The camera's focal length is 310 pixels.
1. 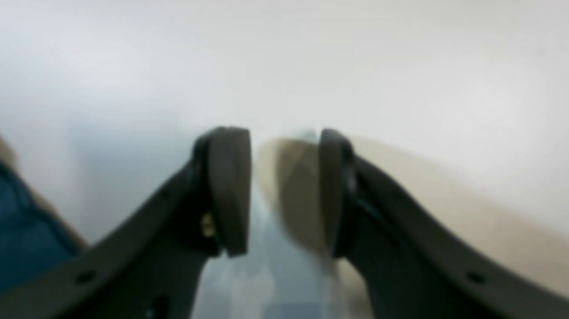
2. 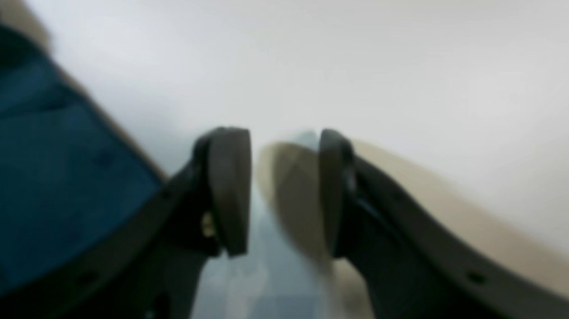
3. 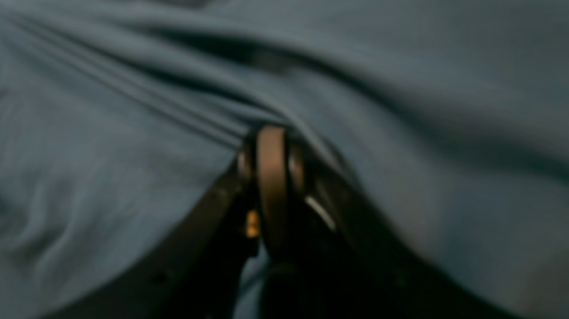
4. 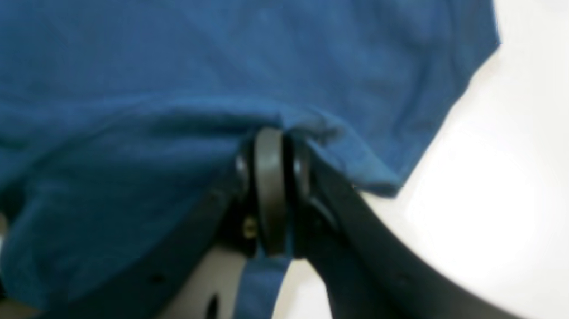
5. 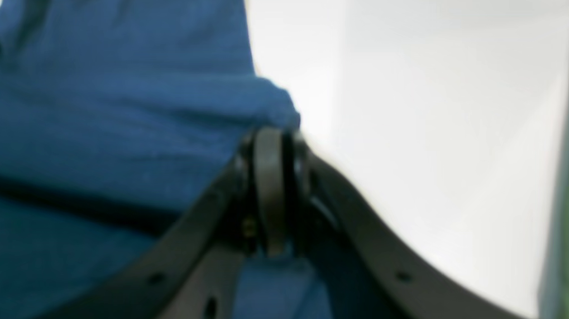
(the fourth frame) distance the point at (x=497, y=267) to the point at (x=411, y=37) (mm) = 145
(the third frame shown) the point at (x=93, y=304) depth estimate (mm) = 50
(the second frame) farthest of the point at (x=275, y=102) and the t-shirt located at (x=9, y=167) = t-shirt located at (x=9, y=167)
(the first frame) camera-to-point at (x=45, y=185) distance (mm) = 139
